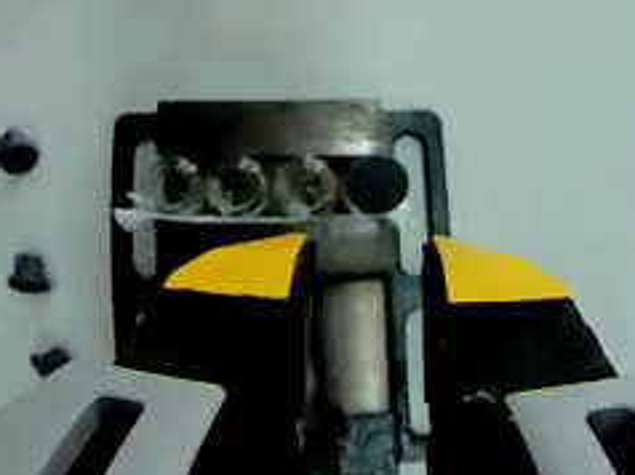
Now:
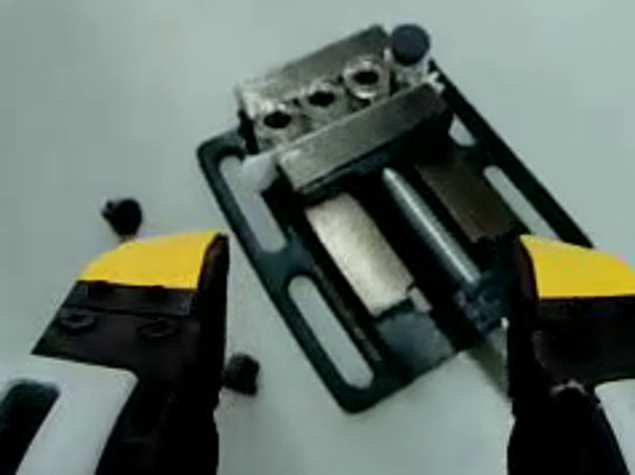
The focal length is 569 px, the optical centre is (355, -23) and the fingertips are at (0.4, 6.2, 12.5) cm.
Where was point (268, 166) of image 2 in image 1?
[145, 227]
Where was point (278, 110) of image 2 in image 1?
[183, 171]
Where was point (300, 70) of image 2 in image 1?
[243, 125]
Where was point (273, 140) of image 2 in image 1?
[152, 203]
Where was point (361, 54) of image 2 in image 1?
[331, 137]
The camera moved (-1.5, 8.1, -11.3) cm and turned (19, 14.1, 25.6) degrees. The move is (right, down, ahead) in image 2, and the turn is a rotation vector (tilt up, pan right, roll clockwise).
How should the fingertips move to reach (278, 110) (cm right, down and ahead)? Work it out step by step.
Same point in image 1: (183, 171)
Lens distortion: noticeable, but triangulation still works here
Without the rotation = (183, 171) rotated by (-19, -14.1, -25.6) degrees = (149, 571)
Disparity in y = 571 − 110 = 461 px
Pixels from centre = 571 − (-23) = 594 px
Depth = (focal length × move down − pixels from centre × move ahead) ÷ disparity = (569 × 8.1 − 594 × (-11.3)) ÷ 461 = (4608.9 − (-6712.2)) ÷ 461 = 11321.1 ÷ 461 = 24.6 cm
Right of the camera ≈ -3.4 cm
Down from the camera ≈ 5.9 cm
Offset = (right, down, depth) − fingertips = (-3.4, 5.9, 24.6) − (0.4, 6.2, 12.5) = (-3.8, -0.3, 12.1) cm
Would closing now pinch that exact spot? no
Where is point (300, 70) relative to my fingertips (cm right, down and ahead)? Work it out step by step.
Same point in image 1: (243, 125)
Lens distortion: small
Without the rotation = (243, 125) rotated by (-19, -14.1, -25.6) degrees = (202, 453)
Disparity in y = 453 − 70 = 383 px
Pixels from centre = 453 − (-23) = 476 px
Depth = (focal length × move down − pixels from centre × move ahead) ÷ disparity = (569 × 8.1 − 476 × (-11.3)) ÷ 383 = (4608.9 − (-5378.8)) ÷ 383 = 9987.7 ÷ 383 = 26.1 cm
Right of the camera = (x − centre x) × depth ÷ focal length = (300 − 355) × 26.1 ÷ 569 = -2.5 cm
Down from the camera = (y − centre y) × depth ÷ focal length = (70 − (-23)) × 26.1 ÷ 569 = 4.3 cm
Offset = (right, down, depth) − fingertips = (-2.5, 4.3, 26.1) − (0.4, 6.2, 12.5) = (-2.9, -1.9, 13.6) cm
Would closing now pinch that exact spot? no
